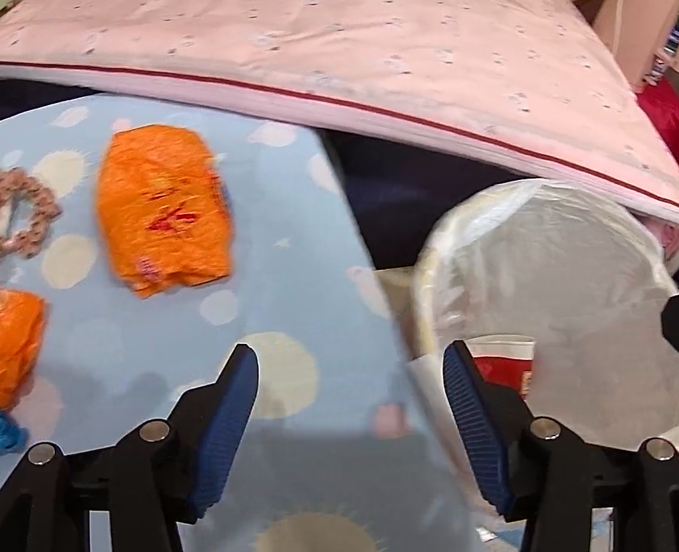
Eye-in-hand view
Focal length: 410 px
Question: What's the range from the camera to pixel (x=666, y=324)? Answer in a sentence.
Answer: The estimated depth of pixel (x=666, y=324) from the camera is 0.112m.

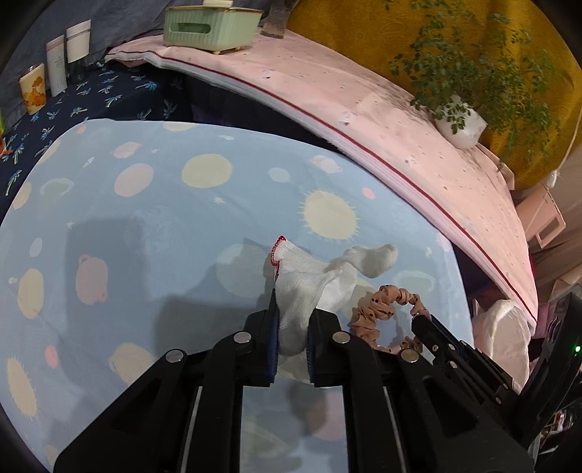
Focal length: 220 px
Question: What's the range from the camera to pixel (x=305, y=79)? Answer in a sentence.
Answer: The estimated depth of pixel (x=305, y=79) from the camera is 0.354m.

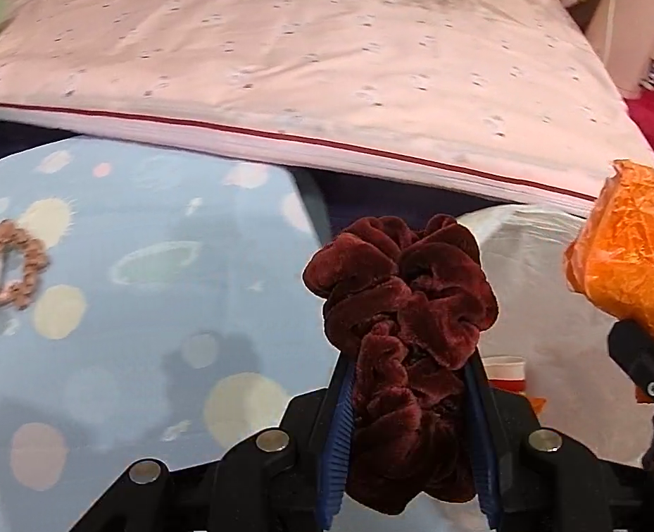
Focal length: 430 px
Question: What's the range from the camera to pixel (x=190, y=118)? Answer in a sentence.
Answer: The estimated depth of pixel (x=190, y=118) from the camera is 0.354m.

